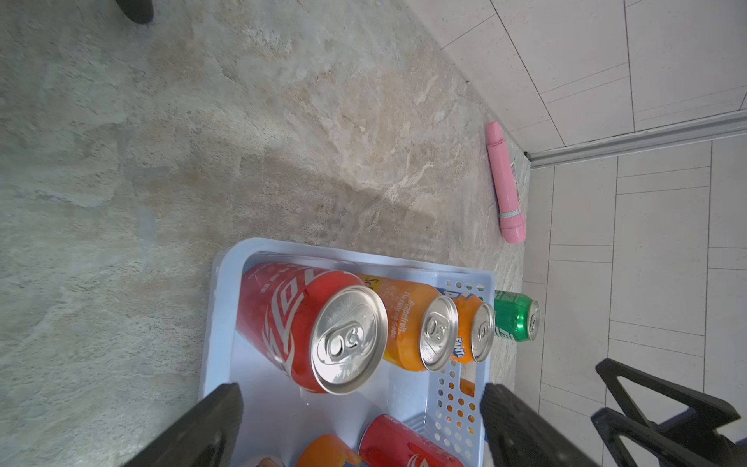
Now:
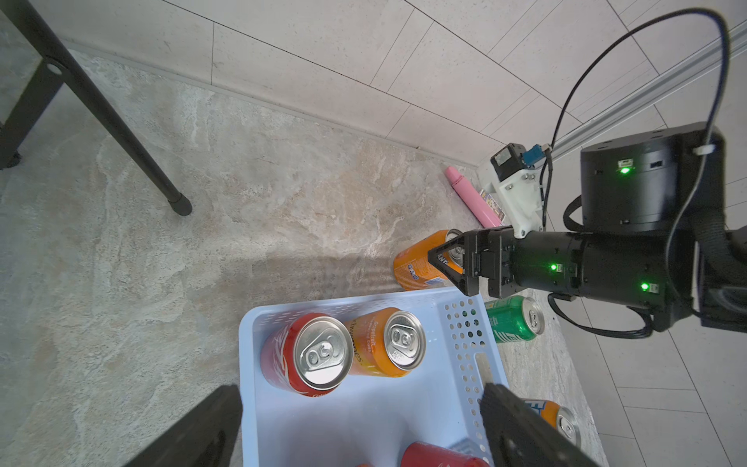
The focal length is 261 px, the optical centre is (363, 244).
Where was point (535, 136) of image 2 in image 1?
[584, 126]
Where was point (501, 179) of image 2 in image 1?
moved
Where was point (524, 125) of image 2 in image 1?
[584, 107]
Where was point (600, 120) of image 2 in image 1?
[652, 135]
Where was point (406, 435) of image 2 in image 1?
[374, 407]
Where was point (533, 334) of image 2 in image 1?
[528, 338]
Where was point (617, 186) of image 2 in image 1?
moved
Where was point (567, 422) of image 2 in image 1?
hidden
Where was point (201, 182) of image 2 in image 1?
out of view
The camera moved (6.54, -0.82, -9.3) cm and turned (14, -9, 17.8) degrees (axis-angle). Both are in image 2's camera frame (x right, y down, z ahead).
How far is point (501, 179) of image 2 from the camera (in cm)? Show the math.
Same point in image 1: it moved, so can't triangulate
Estimated depth ≈ 30.1 cm
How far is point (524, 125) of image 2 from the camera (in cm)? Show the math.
Same point in image 1: (584, 107)
Lens distortion: small, but non-square pixels can throw off triangulation
Estimated depth ≈ 60.0 cm
